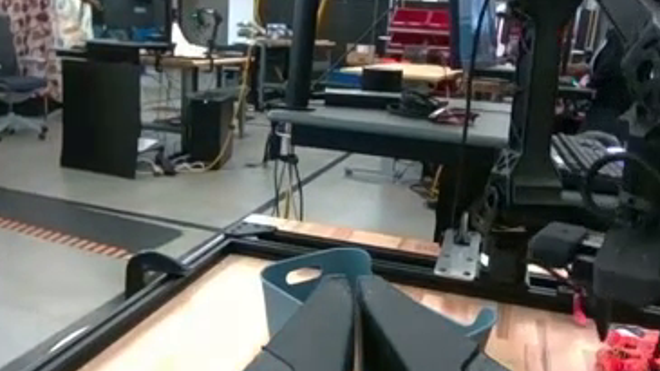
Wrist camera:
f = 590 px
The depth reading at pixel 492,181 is 0.72 metres.
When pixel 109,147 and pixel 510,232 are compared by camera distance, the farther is pixel 109,147.
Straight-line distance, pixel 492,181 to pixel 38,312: 2.16 metres.
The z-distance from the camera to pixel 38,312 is 2.30 metres.
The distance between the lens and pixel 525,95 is 0.68 metres.
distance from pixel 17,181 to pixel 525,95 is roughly 4.13 metres
